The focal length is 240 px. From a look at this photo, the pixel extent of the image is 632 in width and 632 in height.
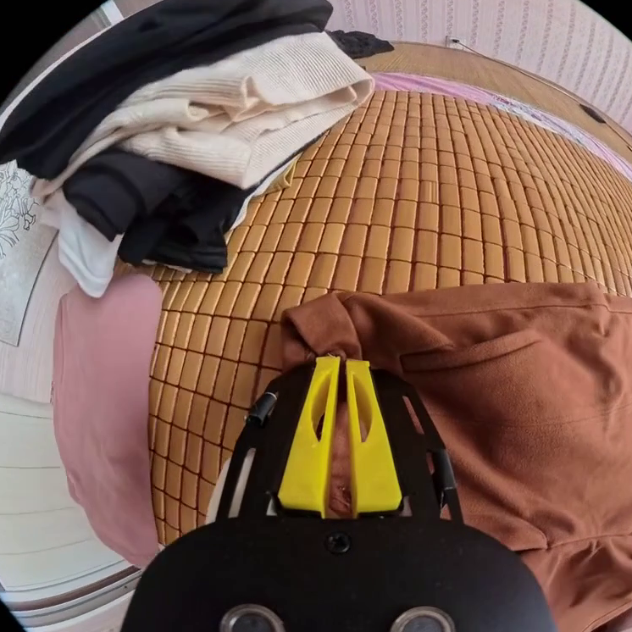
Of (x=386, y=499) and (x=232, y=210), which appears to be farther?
(x=232, y=210)

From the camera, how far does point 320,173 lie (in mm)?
294

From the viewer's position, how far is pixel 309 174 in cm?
29.8

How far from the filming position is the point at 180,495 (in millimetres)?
186

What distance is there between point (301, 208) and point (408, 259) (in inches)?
5.52

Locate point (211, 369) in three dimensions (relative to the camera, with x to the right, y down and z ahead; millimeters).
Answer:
(-105, 50, 224)

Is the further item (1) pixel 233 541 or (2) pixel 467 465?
(2) pixel 467 465

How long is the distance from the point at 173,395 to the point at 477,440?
29.4 cm

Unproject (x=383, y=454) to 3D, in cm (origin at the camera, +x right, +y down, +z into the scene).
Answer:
(2.1, 4.4, 6.5)

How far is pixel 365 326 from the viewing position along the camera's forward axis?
0.603 feet

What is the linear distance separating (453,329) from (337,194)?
0.20 meters

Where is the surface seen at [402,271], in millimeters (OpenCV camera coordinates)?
(79, -43, 213)

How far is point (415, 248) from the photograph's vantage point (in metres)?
0.22

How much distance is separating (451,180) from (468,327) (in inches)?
7.95

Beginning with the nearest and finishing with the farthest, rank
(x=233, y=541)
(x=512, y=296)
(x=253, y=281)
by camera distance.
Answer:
(x=233, y=541) < (x=512, y=296) < (x=253, y=281)

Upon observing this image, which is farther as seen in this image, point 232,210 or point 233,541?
point 232,210

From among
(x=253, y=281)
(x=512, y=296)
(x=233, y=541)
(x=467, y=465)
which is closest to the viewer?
(x=233, y=541)

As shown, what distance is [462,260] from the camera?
204 millimetres

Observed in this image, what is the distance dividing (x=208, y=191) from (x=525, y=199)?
35.7 centimetres

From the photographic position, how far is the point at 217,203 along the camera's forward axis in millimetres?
184

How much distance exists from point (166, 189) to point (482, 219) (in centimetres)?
29.4

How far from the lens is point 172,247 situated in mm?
227

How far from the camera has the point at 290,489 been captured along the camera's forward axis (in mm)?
57
